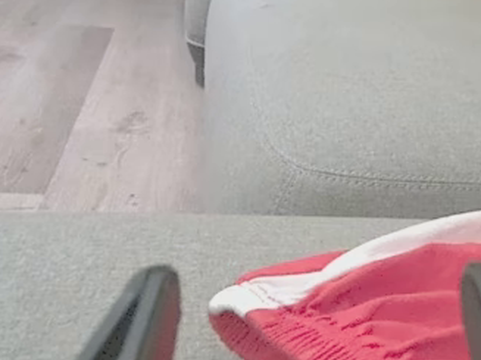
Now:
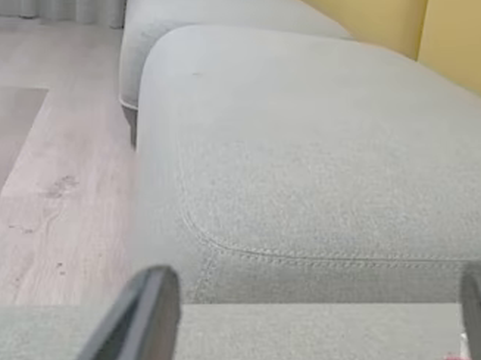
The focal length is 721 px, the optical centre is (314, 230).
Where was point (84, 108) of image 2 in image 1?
[150, 46]
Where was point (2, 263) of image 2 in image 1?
[77, 193]
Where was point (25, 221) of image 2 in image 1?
[98, 154]
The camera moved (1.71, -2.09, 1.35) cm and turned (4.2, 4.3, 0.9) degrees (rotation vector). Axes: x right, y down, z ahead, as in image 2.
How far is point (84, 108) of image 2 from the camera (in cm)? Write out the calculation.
Match in image 1: (150, 46)
Lens distortion: small
Corrected for the turn = (150, 46) rotated by (-4.2, -4.3, -0.9) degrees = (93, 101)
Parallax in x = 93 - 84 = 9 px, too small to triangulate
Estimated depth ≈ 207.5 cm
